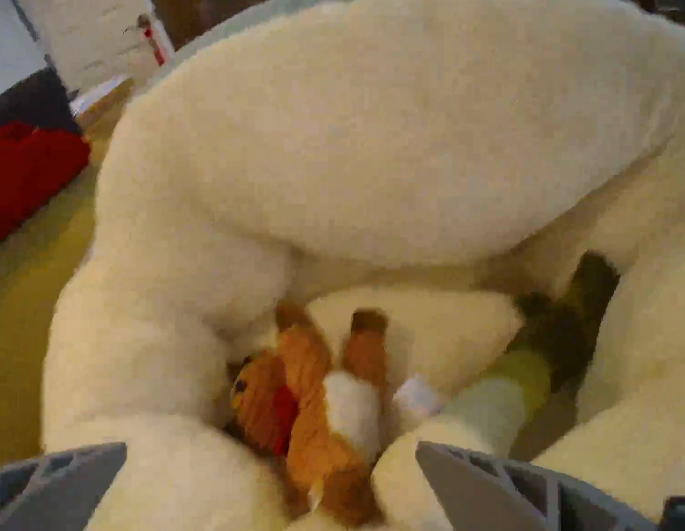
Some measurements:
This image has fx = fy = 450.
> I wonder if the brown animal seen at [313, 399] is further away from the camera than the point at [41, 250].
no
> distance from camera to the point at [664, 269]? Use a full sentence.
Seen from the camera, the point at [664, 269] lies at a depth of 25.4 centimeters.
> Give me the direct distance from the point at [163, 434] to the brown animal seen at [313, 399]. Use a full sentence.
The 3D distance between the point at [163, 434] and the brown animal seen at [313, 399] comes to 9.6 centimeters.
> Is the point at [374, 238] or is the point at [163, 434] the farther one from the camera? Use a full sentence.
Of the point at [374, 238] and the point at [163, 434], the more distant from the viewpoint is the point at [374, 238].
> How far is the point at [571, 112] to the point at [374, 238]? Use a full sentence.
A straight line from the point at [571, 112] to the point at [374, 238] would be 13.7 centimeters long.
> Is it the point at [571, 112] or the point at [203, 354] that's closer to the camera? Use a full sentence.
In this photo, of the point at [571, 112] and the point at [203, 354], the one closer to the camera is the point at [571, 112].
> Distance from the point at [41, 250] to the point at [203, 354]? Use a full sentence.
The point at [203, 354] and the point at [41, 250] are 40.9 centimeters apart.
